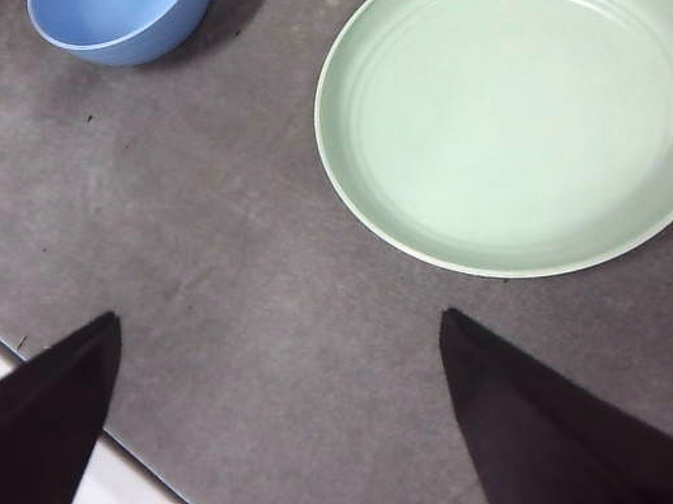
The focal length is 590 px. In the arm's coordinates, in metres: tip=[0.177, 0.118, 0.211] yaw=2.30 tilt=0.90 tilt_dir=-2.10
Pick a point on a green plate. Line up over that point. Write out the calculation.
Green plate: pixel (503, 111)
Where the gripper would land: (420, 422)
Offset right in the image ~ 0.062 m
Offset up in the image ~ 0.158 m
Image right, in the arm's axes = (cos(yaw), sin(yaw)) = (cos(2.30), sin(2.30)) = (-0.666, 0.746)
Image up, in the arm's axes = (-sin(yaw), cos(yaw)) = (-0.746, -0.666)
Move = offset right * image right + offset up * image up = 0.062 * (-0.666, 0.746) + 0.158 * (-0.746, -0.666) = (-0.159, -0.059) m
Goal = tip + move = (0.177, 0.118) + (-0.159, -0.059) = (0.018, 0.059) m
Distance to move = sqrt((-0.159)**2 + (-0.059)**2) = 0.170 m
Lined up before moving (within 0.02 m)? 0.170 >= 0.02, so no
